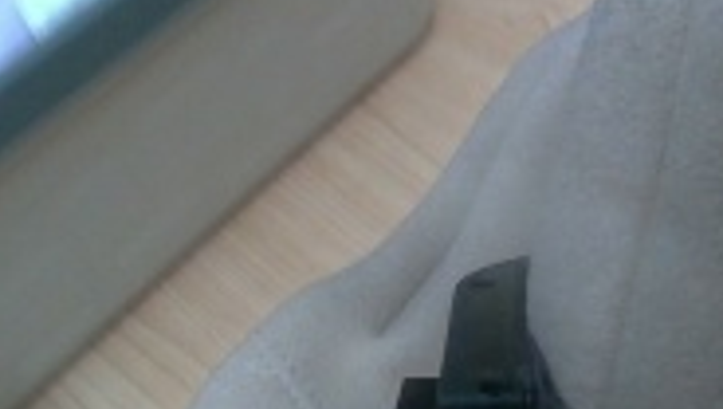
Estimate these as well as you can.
For the point at 159,151 and the point at 520,367, which is farther from the camera?
(1) the point at 159,151 (2) the point at 520,367
1
Could you estimate how much farther the point at 25,64 is from the camera than the point at 650,210?
(1) 200 mm (2) 43 mm (3) 120 mm (4) 72 mm
3
Tell me if the point at 654,348 is farther away than the point at 80,119.
(1) No (2) Yes
1
